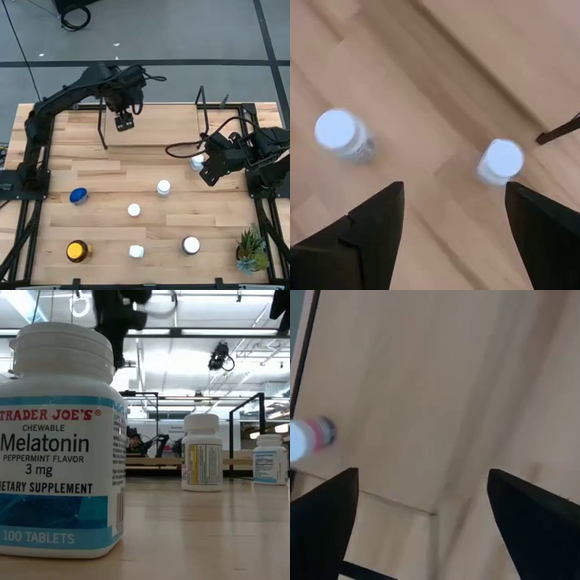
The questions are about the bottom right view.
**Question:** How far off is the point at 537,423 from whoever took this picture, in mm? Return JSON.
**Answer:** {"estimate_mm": 341}

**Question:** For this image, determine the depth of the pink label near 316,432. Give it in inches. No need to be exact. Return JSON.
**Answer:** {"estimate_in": 10}

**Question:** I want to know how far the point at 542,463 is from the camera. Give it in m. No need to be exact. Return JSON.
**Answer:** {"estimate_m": 0.35}

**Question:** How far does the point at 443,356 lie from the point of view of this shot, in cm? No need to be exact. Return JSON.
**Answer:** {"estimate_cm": 29}

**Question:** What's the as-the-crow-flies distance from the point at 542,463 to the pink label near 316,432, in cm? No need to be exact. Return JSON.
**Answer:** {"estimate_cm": 27}

